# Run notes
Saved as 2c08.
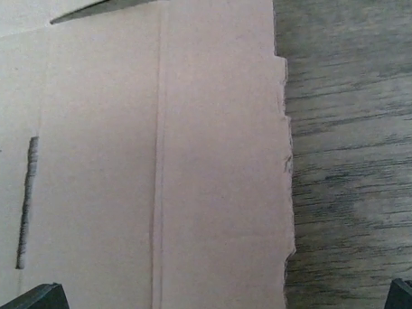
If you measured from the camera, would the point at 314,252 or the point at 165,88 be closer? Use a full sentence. Depth-wise, of the point at 314,252 and the point at 165,88, the nearer is the point at 314,252.
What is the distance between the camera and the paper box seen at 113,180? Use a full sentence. The estimated depth of the paper box seen at 113,180 from the camera is 149 millimetres.
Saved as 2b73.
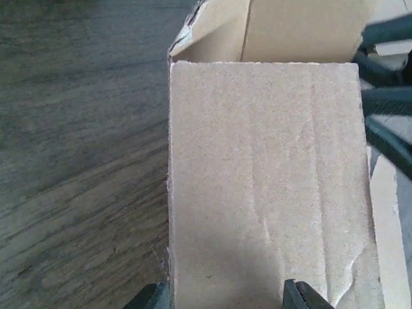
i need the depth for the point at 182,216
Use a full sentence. The range from the camera to the point at 182,216 is 92 millimetres.
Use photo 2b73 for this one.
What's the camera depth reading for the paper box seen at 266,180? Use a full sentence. The distance from the camera to the paper box seen at 266,180 comes out to 100 millimetres.
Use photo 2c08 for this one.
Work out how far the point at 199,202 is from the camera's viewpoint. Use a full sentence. In camera coordinates, the point at 199,202 has a depth of 135 millimetres.
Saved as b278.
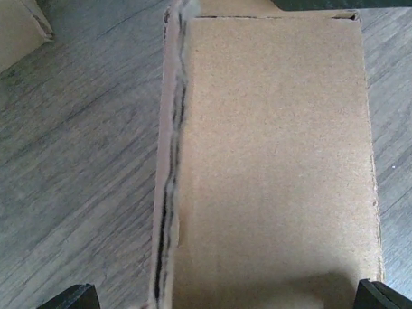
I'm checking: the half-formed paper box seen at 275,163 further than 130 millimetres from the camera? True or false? False
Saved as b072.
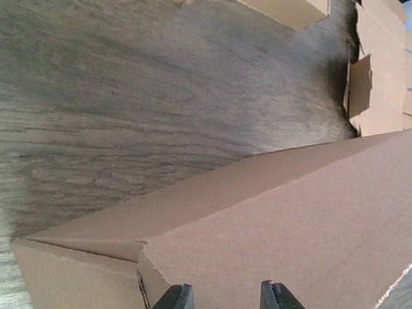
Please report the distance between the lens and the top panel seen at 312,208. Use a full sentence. The z-distance from the camera to the top panel seen at 312,208 is 154 millimetres.
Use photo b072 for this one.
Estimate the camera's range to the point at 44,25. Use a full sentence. The depth of the point at 44,25 is 283 millimetres.
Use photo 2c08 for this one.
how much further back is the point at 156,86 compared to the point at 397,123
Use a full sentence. From the camera, the point at 156,86 is more distant than the point at 397,123 by 35 millimetres.
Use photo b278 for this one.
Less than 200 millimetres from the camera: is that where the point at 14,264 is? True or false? False
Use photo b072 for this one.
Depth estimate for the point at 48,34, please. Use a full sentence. The point at 48,34 appears at a camera distance of 284 millimetres.
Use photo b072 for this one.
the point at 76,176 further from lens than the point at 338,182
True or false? True
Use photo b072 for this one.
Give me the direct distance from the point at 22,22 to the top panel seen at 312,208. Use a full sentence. In the real scene, the point at 22,22 and the top panel seen at 312,208 are separated by 250 millimetres, point to point.
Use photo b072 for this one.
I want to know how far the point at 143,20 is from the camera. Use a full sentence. The point at 143,20 has a depth from the camera of 342 millimetres.
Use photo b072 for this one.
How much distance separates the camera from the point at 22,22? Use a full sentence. The point at 22,22 sits 273 millimetres from the camera.
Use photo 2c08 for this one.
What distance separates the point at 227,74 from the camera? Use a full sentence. In camera coordinates, the point at 227,74 has a depth of 148 millimetres.
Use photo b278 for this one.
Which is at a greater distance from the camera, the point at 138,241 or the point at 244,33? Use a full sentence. Comparing the point at 244,33 and the point at 138,241, the more distant object is the point at 138,241.
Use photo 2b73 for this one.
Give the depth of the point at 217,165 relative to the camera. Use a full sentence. The range from the camera to the point at 217,165 is 98 millimetres.
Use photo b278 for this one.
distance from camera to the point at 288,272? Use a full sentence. Relative to the camera, the point at 288,272 sits at a depth of 92 millimetres.
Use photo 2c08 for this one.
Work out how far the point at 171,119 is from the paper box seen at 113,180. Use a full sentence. Measured in 3D, the distance from the point at 171,119 to the paper box seen at 113,180 is 35 millimetres.
